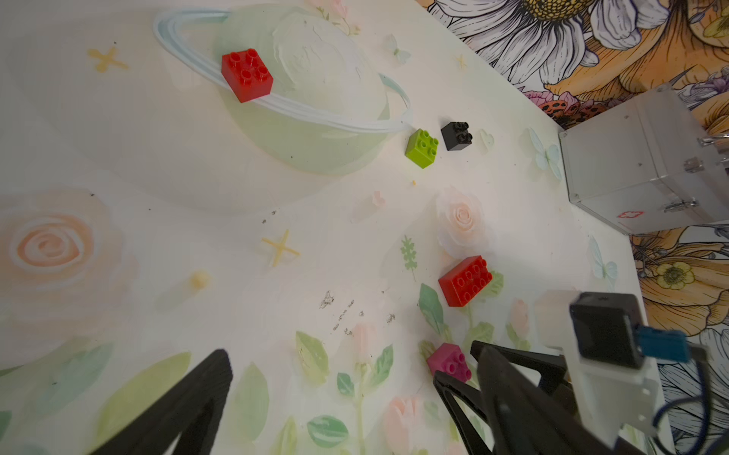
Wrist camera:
Q1. What is the depth gap between the gripper fingertips and the magenta-pink brick at (x=446, y=361), along the approach direction only?
A1. 10.5 cm

Q2. Fingertips to the lime-green brick at (x=421, y=150), what's the distance?
A2. 26.3 cm

Q3. From the wrist camera, does the magenta-pink brick at (x=446, y=361) show up left or right of the gripper?
A3. right

